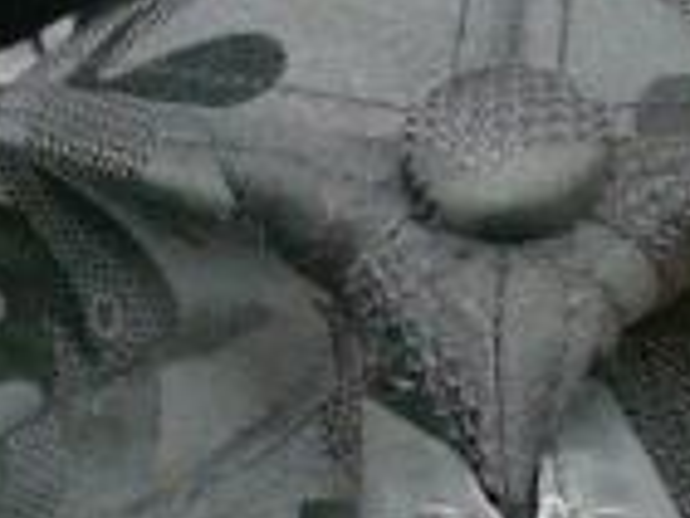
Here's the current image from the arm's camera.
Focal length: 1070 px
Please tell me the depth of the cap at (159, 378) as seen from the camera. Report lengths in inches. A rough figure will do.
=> About 4 in
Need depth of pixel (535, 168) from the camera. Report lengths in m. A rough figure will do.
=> About 0.09 m
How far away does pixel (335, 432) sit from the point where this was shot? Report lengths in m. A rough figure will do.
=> About 0.10 m
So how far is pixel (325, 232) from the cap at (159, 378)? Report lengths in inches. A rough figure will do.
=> About 1 in
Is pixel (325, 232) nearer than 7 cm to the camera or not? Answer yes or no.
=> No
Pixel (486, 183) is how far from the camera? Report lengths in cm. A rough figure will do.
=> About 9 cm
